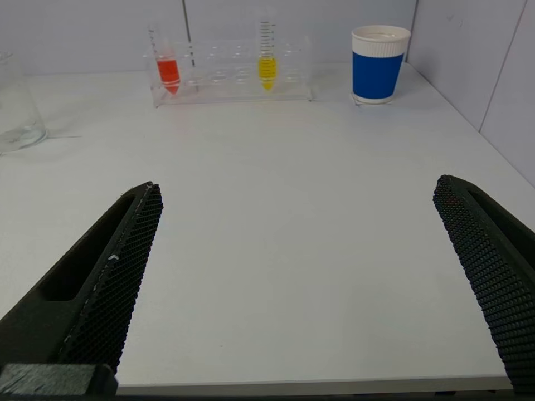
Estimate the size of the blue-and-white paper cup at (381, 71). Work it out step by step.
Physical size ≈ 10.8 cm
Edge pixels: (381, 25), (381, 103)
Size in pixels = 103 - 25 = 78 px
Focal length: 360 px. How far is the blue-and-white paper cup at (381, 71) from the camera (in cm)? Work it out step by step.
Depth = focal length * physical size / size in pixels = 360 * 10.8 / 78 = 49.8 cm
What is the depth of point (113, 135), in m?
0.47
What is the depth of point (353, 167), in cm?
39.1
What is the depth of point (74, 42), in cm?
65.3
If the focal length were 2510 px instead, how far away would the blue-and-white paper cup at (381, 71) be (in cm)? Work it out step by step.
Depth = focal length * physical size / size in pixels = 2510 * 10.8 / 78 = 347.5 cm
